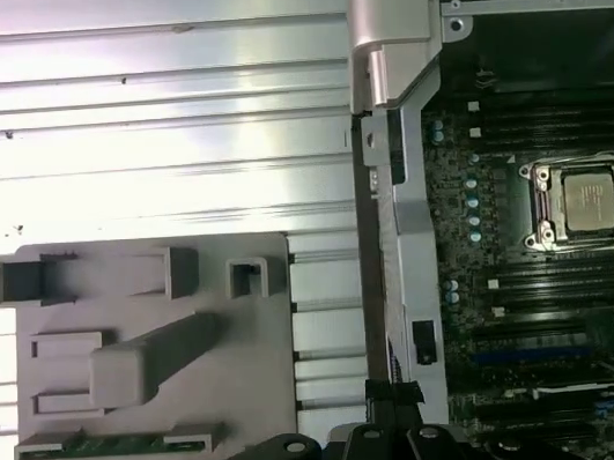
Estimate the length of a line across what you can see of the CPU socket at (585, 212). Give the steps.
Physical size ~ 7.3 cm
Edges: (582, 156), (588, 249)
Size in the image = sqrt((588 - 582)**2 + (249 - 156)**2) = 93 px
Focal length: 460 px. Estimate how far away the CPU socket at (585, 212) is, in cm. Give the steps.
Distance = focal length * physical size / size in the image = 460 * 7.3 / 93 = 36.1 cm
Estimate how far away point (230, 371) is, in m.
0.362
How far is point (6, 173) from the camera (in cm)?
37.1
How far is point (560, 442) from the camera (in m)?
0.351
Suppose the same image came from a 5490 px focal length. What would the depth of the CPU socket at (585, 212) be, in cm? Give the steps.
Distance = focal length * physical size / size in the image = 5490 * 7.3 / 93 = 430.9 cm
